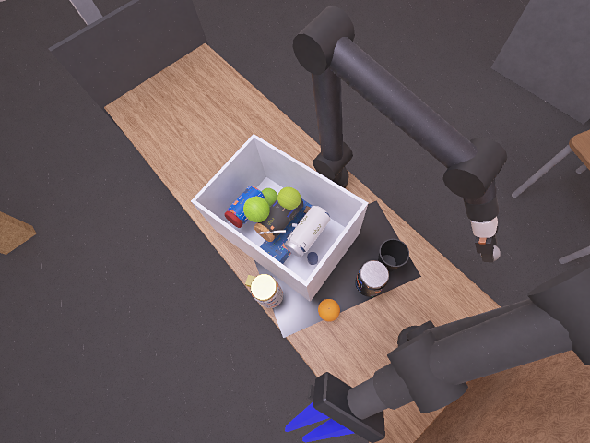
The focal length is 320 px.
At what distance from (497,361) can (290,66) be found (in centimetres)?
218.7

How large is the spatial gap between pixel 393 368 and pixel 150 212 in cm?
169.7

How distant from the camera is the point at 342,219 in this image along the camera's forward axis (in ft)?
3.212

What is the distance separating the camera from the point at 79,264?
1.740 m

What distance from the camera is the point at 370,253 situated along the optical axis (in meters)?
0.985

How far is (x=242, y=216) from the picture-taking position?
3.113 feet

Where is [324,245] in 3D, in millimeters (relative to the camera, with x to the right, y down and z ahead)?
(93, 76, 1002)

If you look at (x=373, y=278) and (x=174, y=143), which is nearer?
(x=373, y=278)

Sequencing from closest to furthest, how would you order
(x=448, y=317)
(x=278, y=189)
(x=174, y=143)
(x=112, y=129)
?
(x=448, y=317) → (x=278, y=189) → (x=174, y=143) → (x=112, y=129)

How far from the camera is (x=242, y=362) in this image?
1485 mm

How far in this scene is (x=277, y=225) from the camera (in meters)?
0.892

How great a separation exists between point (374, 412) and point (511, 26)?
265.9 centimetres

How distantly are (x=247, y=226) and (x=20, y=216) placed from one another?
167.3cm

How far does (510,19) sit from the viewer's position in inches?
85.65

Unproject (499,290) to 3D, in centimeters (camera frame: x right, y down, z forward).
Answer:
(95.7, 32.2, 151.6)

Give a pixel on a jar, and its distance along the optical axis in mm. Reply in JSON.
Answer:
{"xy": [266, 291], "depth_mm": 834}

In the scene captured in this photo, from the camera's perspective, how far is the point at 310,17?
2342 millimetres

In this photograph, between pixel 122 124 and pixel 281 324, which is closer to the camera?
pixel 281 324
